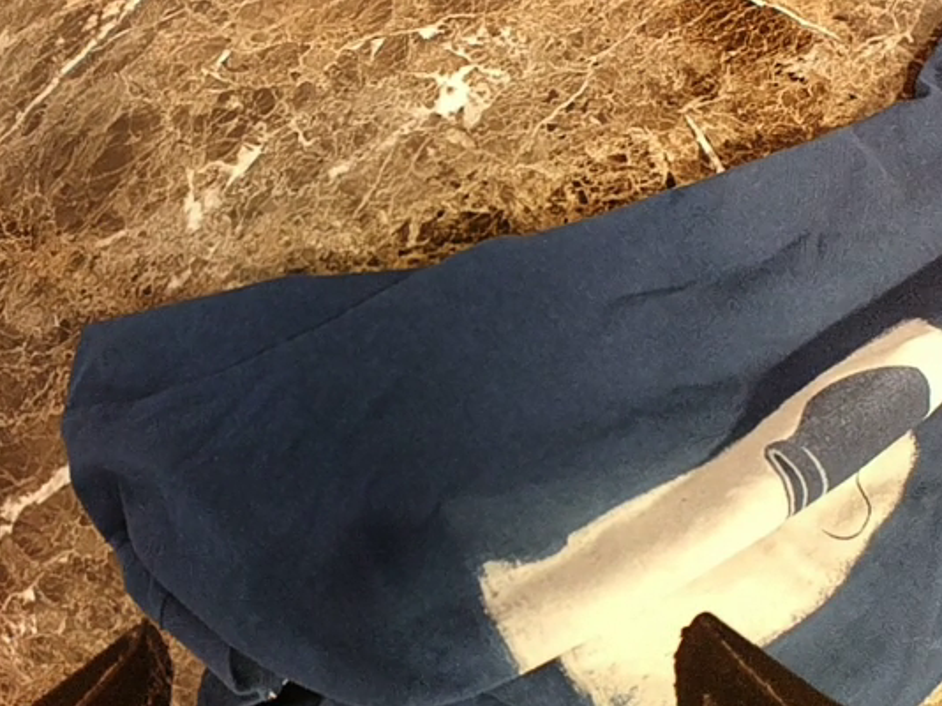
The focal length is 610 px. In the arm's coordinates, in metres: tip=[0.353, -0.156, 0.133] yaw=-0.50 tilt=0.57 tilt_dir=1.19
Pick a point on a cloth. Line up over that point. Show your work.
Cloth: at (433, 505)
Spot straight below the gripper: (443, 572)
Offset right in the image: about -0.003 m
Offset up in the image: about 0.019 m
Image right, in the arm's axes = (cos(yaw), sin(yaw)) = (cos(-0.50), sin(-0.50)) = (0.878, -0.479)
Image up, in the arm's axes = (-sin(yaw), cos(yaw)) = (0.479, 0.878)
Move = offset right * image right + offset up * image up = -0.003 * (0.878, -0.479) + 0.019 * (0.479, 0.878) = (0.006, 0.018) m
Goal = tip + move = (0.353, -0.156) + (0.006, 0.018) = (0.359, -0.138) m
Distance to move = sqrt(0.006^2 + 0.018^2) = 0.019 m
Lined up already (within 0.02 m)? 0.019 < 0.02, so yes
